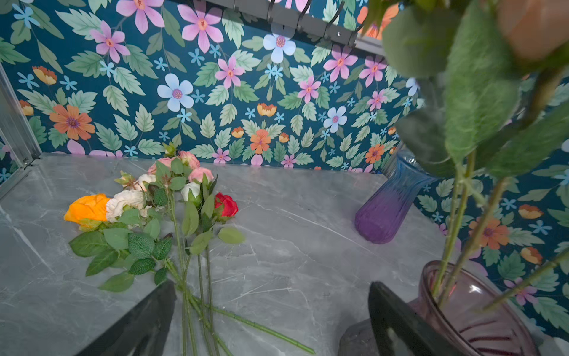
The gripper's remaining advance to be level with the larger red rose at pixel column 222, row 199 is 32 centimetres.
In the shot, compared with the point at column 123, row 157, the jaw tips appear lower.
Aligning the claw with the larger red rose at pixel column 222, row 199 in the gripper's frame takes 12 centimetres left and 15 centimetres down.
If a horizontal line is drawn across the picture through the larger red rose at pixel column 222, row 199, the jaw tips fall below it.
